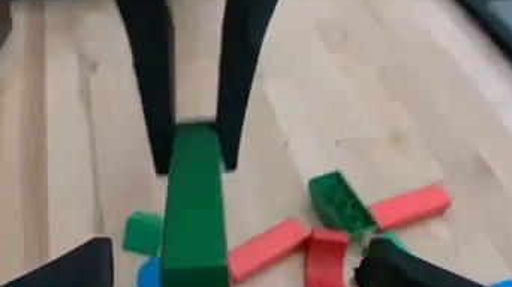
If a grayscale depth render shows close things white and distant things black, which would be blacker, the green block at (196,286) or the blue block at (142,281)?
The blue block.

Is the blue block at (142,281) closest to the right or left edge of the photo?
Left.

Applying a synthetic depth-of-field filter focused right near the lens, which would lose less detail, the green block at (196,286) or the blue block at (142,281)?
The green block.

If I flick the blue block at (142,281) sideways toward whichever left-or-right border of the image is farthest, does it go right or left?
Right.

